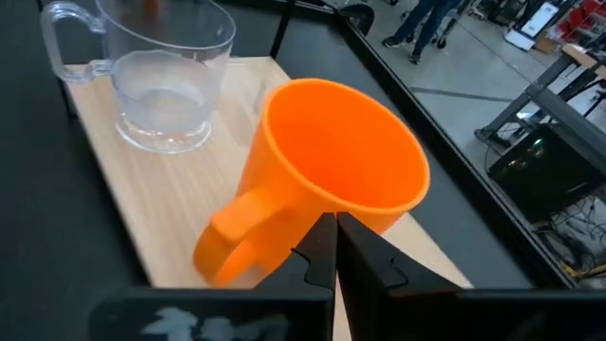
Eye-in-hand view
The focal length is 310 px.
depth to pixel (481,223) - 14.5 inches
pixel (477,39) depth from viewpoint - 160.9 inches
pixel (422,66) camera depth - 112.3 inches
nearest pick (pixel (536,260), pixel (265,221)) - pixel (265,221)
